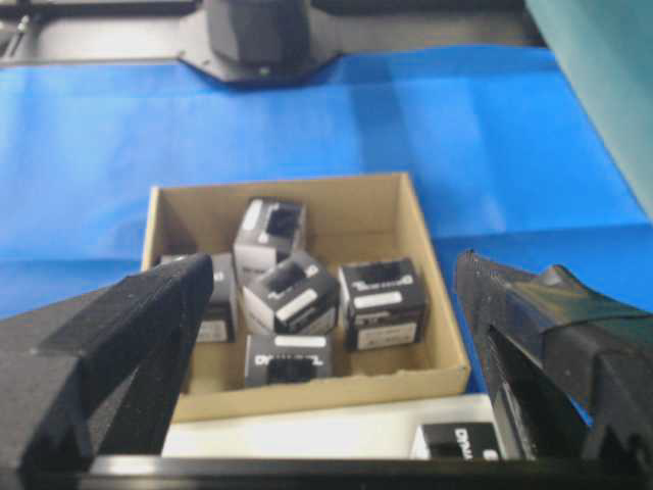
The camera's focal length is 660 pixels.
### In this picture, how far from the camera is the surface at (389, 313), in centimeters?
49.2 cm

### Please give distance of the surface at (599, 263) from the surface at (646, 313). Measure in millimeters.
529 mm

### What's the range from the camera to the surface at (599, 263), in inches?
23.4 in

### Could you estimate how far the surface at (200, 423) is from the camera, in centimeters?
43.9 cm

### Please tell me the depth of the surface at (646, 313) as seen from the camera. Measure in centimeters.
10.4 cm

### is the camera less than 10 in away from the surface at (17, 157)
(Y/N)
N

